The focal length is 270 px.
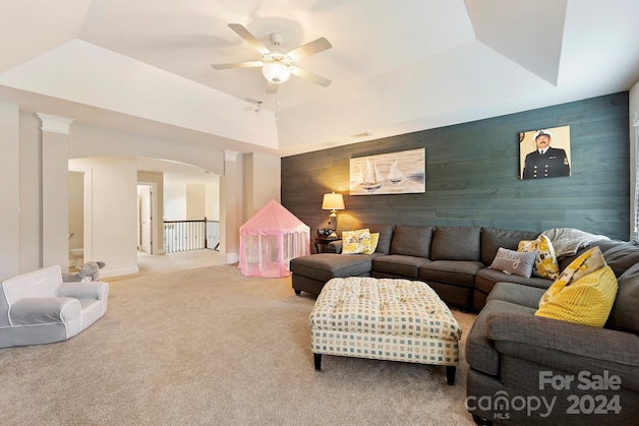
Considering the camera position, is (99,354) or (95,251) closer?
(99,354)

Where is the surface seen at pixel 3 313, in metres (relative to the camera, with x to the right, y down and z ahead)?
(-2.71, 0.86, 2.33)

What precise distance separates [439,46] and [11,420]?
438cm

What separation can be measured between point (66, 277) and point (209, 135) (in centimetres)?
277

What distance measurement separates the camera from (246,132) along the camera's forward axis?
4.98 m

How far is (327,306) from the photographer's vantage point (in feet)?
6.91

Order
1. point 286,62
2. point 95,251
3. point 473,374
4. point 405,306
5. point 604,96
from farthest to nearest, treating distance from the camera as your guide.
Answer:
point 95,251, point 604,96, point 286,62, point 405,306, point 473,374

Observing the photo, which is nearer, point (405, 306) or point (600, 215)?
point (405, 306)

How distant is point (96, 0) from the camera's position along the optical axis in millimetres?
2273

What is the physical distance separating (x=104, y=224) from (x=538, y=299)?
6.41m

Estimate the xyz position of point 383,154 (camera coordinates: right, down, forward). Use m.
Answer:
(1.13, -1.05, 4.88)

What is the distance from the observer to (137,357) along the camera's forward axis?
2.21 m

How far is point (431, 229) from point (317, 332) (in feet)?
9.43

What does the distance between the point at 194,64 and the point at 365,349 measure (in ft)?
11.7

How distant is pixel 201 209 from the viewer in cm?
1145

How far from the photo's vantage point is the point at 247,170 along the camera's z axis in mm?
6117

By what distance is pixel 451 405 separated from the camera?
1.68 metres

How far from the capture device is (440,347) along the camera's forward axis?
1.83m

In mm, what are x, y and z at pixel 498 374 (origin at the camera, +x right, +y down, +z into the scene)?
(961, 872, 1473)

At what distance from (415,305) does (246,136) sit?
418 cm

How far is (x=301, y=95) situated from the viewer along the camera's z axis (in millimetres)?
4150

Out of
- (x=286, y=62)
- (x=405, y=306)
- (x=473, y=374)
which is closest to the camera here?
(x=473, y=374)

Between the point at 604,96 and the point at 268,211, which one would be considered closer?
the point at 604,96
